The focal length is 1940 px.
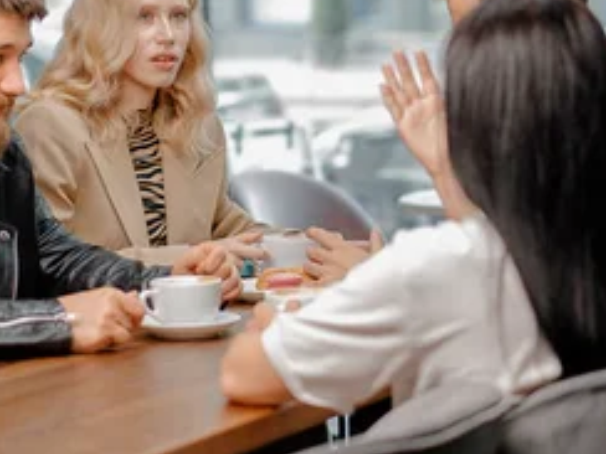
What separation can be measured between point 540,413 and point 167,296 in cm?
105

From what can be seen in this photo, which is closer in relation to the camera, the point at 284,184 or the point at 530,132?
the point at 530,132

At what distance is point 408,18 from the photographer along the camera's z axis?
20.0 feet

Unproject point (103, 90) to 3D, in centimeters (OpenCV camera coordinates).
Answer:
(-40, -28, 393)

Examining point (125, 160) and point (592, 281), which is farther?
point (125, 160)

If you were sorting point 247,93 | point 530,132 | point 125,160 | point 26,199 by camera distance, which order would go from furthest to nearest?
point 247,93 → point 125,160 → point 26,199 → point 530,132

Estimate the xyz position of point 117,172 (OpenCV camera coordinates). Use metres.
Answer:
(-0.37, -0.11, 3.87)

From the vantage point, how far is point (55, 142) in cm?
384

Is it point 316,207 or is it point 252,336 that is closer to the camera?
point 252,336

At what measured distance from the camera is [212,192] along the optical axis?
4.00 metres

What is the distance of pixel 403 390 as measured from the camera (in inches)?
85.2

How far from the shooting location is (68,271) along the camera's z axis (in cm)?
325

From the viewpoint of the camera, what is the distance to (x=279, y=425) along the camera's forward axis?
2.33 m

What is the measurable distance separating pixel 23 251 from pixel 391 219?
9.35ft

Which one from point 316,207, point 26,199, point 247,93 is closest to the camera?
point 26,199

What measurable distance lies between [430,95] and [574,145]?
673mm

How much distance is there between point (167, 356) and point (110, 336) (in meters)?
0.08

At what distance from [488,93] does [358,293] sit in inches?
10.3

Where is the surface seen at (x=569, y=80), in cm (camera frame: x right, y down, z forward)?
(28, -16, 205)

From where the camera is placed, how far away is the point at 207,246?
330 cm

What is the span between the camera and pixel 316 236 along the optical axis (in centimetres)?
337

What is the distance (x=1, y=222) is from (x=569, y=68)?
1.27 m

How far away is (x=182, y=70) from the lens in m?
4.04
